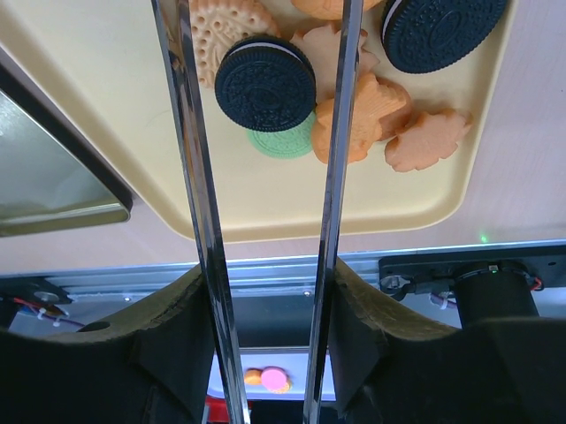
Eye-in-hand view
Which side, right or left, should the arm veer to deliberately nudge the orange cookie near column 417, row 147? Right.
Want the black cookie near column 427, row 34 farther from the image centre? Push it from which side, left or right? Left.
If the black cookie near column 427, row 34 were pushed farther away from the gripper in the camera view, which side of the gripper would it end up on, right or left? Right.
